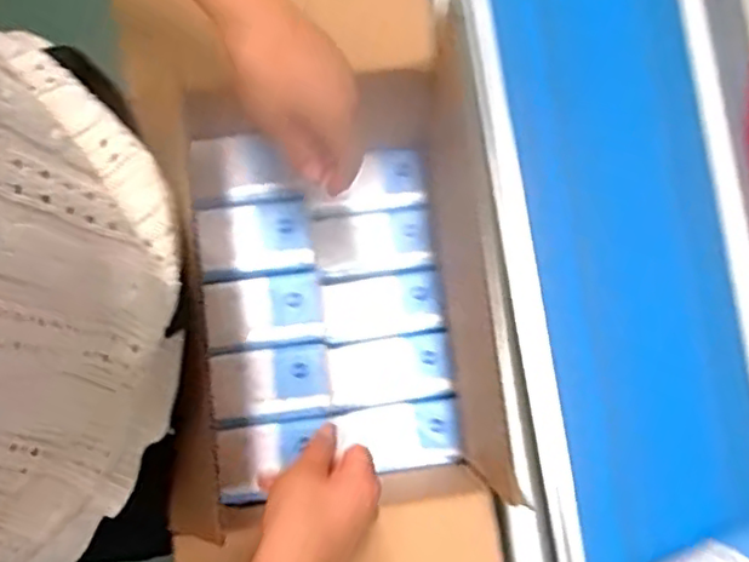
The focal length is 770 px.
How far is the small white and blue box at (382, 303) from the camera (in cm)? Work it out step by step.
Endpoints: (323, 315), (440, 298)
Physical size ≈ 11.9 cm
Apparent size = √((440 − 323)² + (315 − 298)²) = 118 px
Depth = focal length × physical size / apparent size = 770 × 11.9 / 118 = 77.7 cm
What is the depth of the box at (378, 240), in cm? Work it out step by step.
Endpoints: (313, 250), (430, 236)
Physical size ≈ 12.0 cm
Apparent size = √((430 − 313)² + (250 − 236)²) = 118 px
Depth = focal length × physical size / apparent size = 770 × 12.0 / 118 = 78.3 cm
